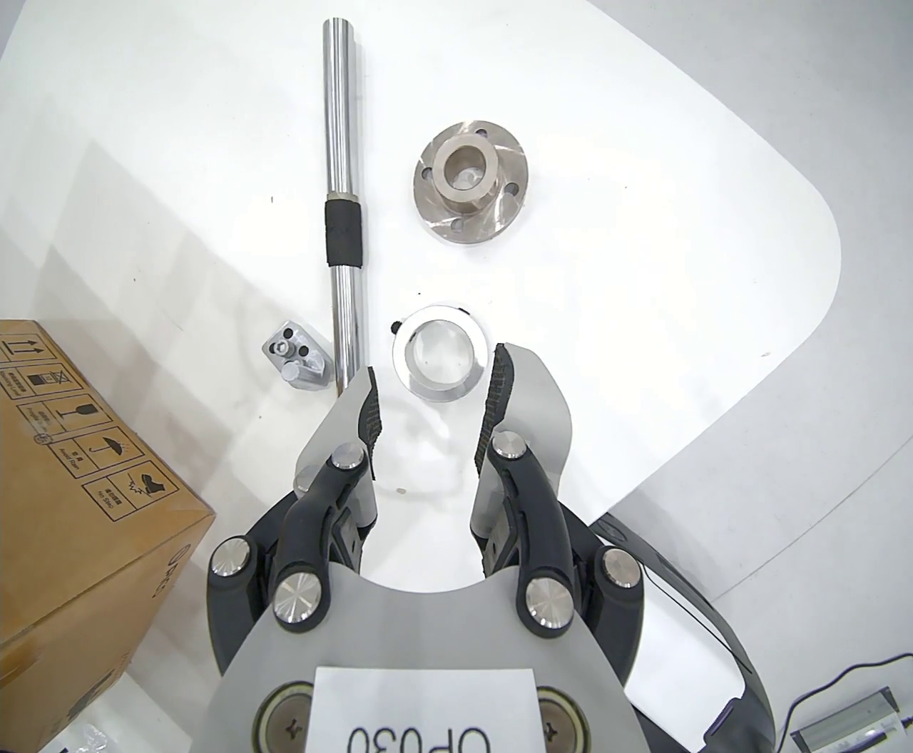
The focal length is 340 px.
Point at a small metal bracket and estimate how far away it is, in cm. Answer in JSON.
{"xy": [296, 354], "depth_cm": 19.3}
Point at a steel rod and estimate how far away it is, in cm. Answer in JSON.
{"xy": [342, 214], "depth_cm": 17.0}
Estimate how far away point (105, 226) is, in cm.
22.9
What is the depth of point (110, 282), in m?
0.23
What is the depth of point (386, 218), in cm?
18.3
